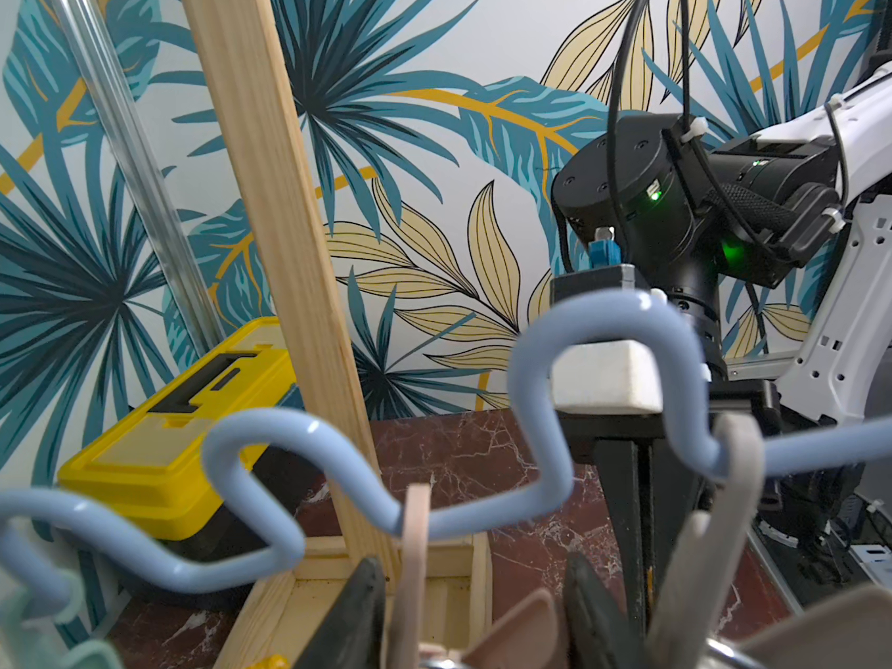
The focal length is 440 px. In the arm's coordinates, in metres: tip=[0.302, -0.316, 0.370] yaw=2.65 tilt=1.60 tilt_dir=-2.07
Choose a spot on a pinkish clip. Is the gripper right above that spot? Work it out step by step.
Pinkish clip: pixel (512, 636)
Where the gripper would land: (470, 569)
Error right in the picture ≈ 0.007 m
Error up in the picture ≈ -0.012 m
Picture right, in the arm's axes = (cos(yaw), sin(yaw)) = (cos(2.65), sin(2.65)) = (-0.882, 0.472)
Picture up, in the arm's axes = (-sin(yaw), cos(yaw)) = (-0.472, -0.882)
Move = error right * picture right + error up * picture up = 0.007 * (-0.882, 0.472) + (-0.012) * (-0.472, -0.882) = (-0.001, 0.014) m
Target = tip + move = (0.302, -0.316) + (-0.001, 0.014) = (0.301, -0.302) m
Length of the move = sqrt((-0.001)^2 + 0.014^2) = 0.014 m
Lined up (within 0.02 m)? 0.014 < 0.02, so yes
